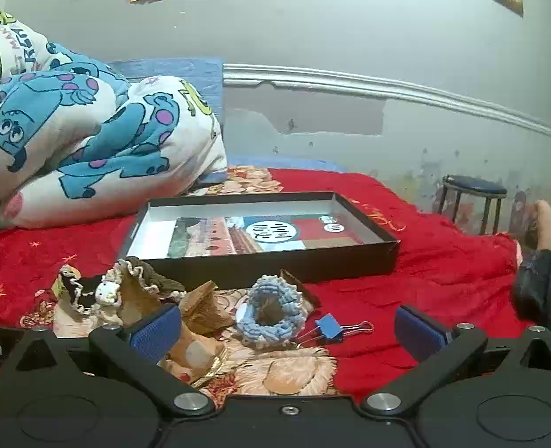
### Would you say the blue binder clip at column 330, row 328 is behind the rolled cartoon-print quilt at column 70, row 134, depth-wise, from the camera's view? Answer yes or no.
no

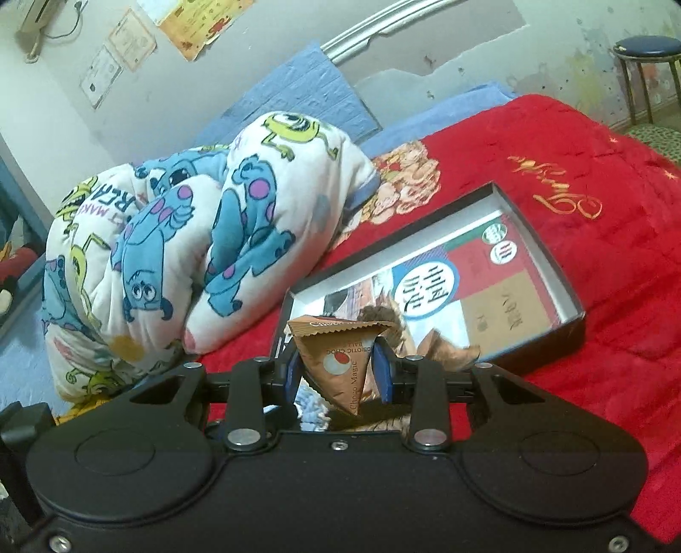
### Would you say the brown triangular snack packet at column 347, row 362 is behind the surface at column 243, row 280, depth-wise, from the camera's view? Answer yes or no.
no

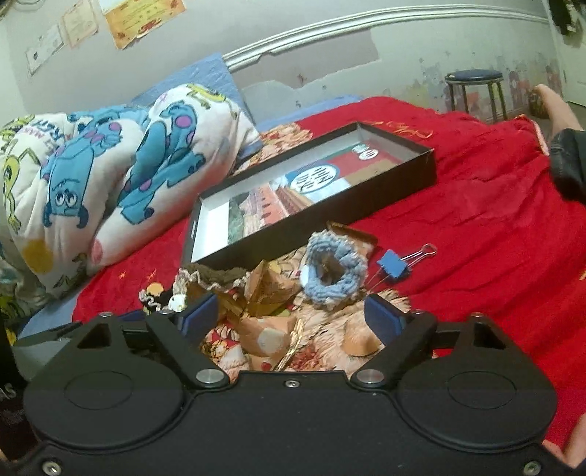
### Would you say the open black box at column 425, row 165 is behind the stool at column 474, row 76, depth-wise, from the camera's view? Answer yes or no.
no

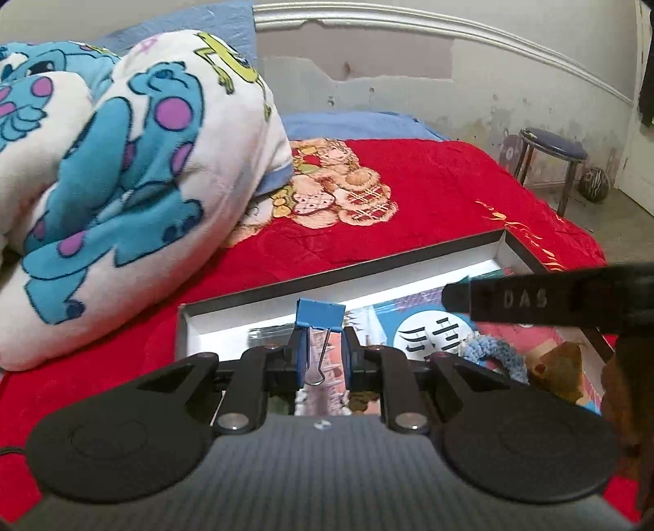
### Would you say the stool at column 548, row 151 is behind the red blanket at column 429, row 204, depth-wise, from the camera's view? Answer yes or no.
yes

